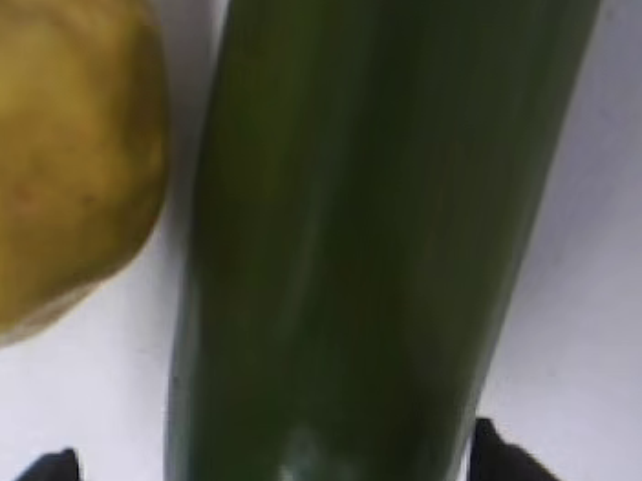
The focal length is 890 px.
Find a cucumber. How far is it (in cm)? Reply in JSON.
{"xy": [397, 64], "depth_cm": 10.7}
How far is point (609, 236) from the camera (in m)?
0.14
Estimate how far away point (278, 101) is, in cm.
11.2
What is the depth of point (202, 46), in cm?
14.4
